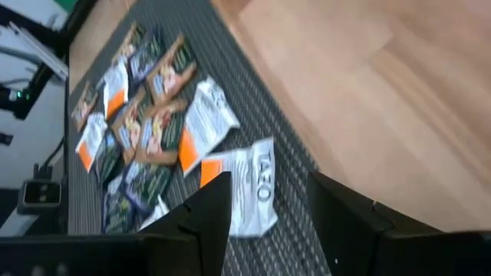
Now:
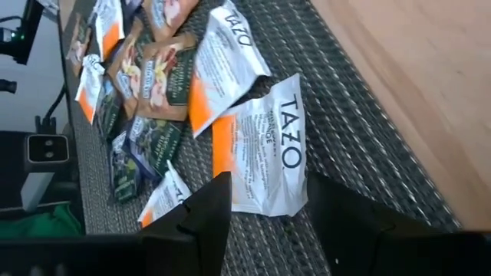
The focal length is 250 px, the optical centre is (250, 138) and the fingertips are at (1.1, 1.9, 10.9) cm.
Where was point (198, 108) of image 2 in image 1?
[186, 153]
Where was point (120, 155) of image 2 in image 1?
[114, 196]
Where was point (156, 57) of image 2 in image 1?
[155, 116]
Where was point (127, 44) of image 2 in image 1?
[130, 106]
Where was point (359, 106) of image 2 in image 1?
[300, 159]
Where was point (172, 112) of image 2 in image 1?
[164, 157]
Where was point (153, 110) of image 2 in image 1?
[149, 156]
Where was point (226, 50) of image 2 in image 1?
[208, 111]
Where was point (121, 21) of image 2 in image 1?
[127, 89]
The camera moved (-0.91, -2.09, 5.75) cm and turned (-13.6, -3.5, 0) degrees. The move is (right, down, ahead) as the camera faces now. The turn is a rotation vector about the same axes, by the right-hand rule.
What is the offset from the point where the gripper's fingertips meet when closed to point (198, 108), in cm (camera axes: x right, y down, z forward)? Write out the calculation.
Match in image 1: (186, 153)
Lens distortion: small
Without the rotation = (186, 153) rotated by (13.6, 3.5, 0) degrees = (201, 93)
Parallax in y = 93 - 108 = -15 px
Pixels from centre = 93 - 138 = -45 px
Depth = (focal length · move down - pixels from centre · move ahead) / parallax = (250 · (-2.09) - (-45) · 5.75) / (-15) = (-522.5 - (-258.75)) / (-15) = -263.75 / (-15) = 17.6 cm
Right of the camera = (x - centre x) · depth / focal length = (198 - 250) · 17.6 / 250 = -3.7 cm
Down from the camera = (y - centre y) · depth / focal length = (108 - 138) · 17.6 / 250 = -2.1 cm
Offset = (right, down, depth) - fingertips = (-3.7, -2.1, 17.6) - (1.1, 1.9, 10.9) = (-4.8, -4.0, 6.7) cm
Between the fingers? no
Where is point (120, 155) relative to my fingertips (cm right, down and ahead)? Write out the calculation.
Match in image 1: (114, 196)
Lens distortion: small
Without the rotation = (114, 196) rotated by (13.6, 3.5, 0) degrees = (136, 135)
Parallax in y = 135 - 155 = -20 px
Pixels from centre = 135 - 138 = -3 px
Depth = (focal length · move down - pixels from centre · move ahead) / parallax = (250 · (-2.09) - (-3) · 5.75) / (-20) = (-522.5 - (-17.25)) / (-20) = -505.25 / (-20) = 25.3 cm
Right of the camera = (x - centre x) · depth / focal length = (120 - 250) · 25.3 / 250 = -13.2 cm
Down from the camera = (y - centre y) · depth / focal length = (155 - 138) · 25.3 / 250 = 1.7 cm
Offset = (right, down, depth) - fingertips = (-13.2, 1.7, 25.3) - (1.1, 1.9, 10.9) = (-14.3, -0.2, 14.4) cm
Between the fingers? no
